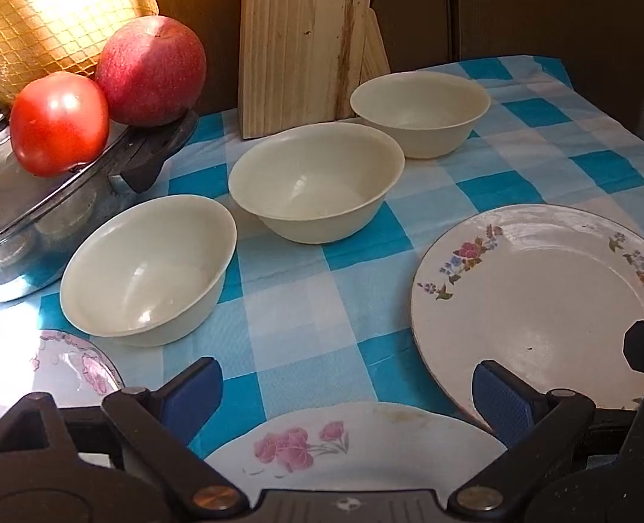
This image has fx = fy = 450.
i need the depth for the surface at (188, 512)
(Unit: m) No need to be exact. about 0.06 m
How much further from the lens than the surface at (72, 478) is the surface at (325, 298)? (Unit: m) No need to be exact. about 0.21 m
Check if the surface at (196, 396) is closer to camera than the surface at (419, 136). yes
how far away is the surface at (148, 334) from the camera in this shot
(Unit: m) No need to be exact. about 0.22 m
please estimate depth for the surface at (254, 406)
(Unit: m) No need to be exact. about 0.22 m
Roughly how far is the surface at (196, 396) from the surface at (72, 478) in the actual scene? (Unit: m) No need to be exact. about 0.07 m
